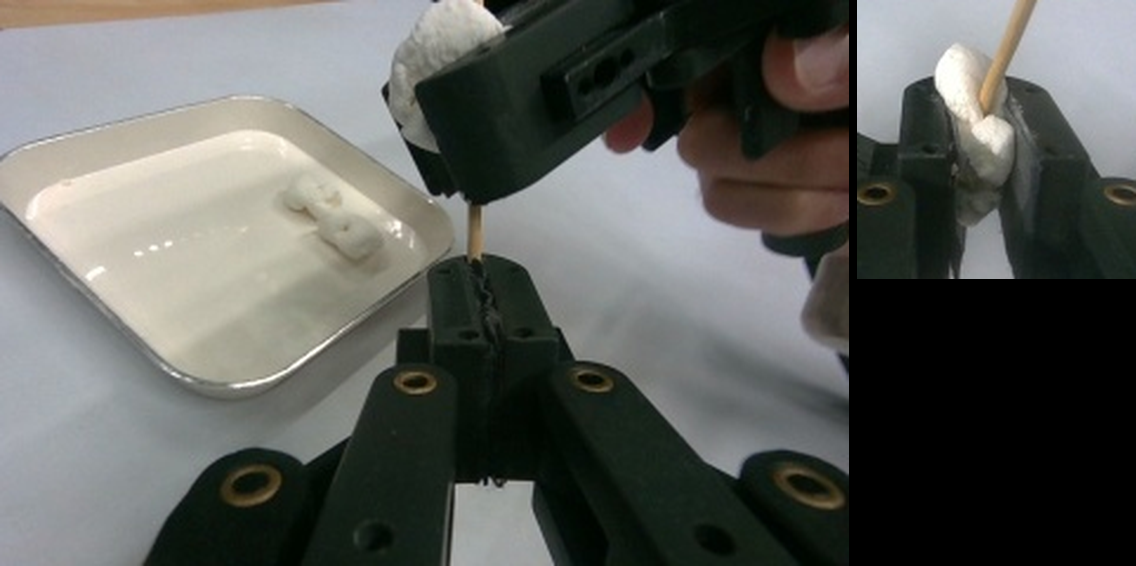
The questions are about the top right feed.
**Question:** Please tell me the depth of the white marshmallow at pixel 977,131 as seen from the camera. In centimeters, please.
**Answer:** Roughly 9.3 centimeters.

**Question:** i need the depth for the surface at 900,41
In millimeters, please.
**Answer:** It's about 339 millimeters away.

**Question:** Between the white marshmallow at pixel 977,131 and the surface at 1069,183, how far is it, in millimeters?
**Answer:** They're about 22 millimeters apart.

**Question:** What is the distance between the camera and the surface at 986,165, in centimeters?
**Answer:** I'd estimate 9.2 centimeters.

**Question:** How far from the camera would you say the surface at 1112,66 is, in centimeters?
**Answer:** About 25.2 centimeters.

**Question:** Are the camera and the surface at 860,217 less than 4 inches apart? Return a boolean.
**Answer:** True

